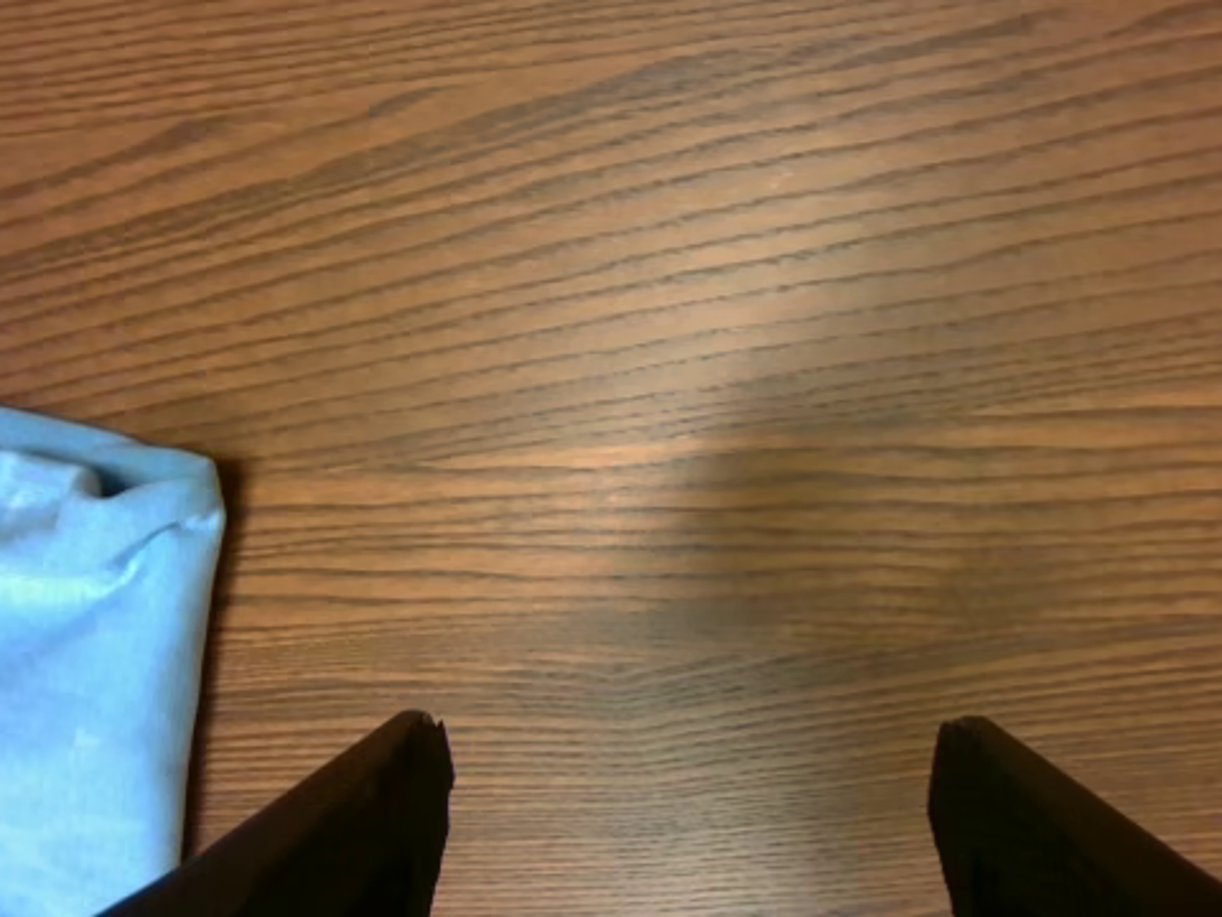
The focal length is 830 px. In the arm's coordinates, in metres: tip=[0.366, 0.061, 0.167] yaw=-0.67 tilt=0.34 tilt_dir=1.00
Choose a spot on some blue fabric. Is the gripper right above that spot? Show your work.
Blue fabric: pixel (52, 523)
Where the gripper would land: (710, 514)
Gap right in the picture ≈ -0.221 m
Gap up in the picture ≈ -0.005 m
Picture right, in the arm's axes = (cos(yaw), sin(yaw)) = (cos(-0.67), sin(-0.67)) = (0.784, -0.621)
Picture up, in the arm's axes = (-sin(yaw), cos(yaw)) = (0.621, 0.784)
Move = gap right × picture right + gap up × picture up = -0.221 × (0.784, -0.621) + (-0.005) × (0.621, 0.784) = (-0.176, 0.133) m
Goal = tip + move = (0.366, 0.061) + (-0.176, 0.133) = (0.190, 0.194) m
Distance to move = √((-0.176)² + 0.133²) = 0.221 m
Lined up (within 0.02 m)? 0.221 ≥ 0.02, so no
